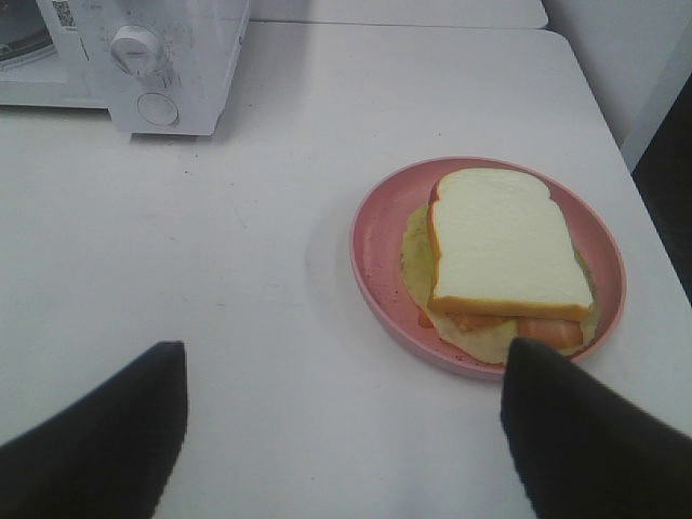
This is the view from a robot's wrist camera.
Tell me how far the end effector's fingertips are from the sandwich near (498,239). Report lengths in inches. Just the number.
12
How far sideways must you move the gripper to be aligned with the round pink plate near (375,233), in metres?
0.03 right
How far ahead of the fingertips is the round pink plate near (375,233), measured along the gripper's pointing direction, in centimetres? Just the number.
32
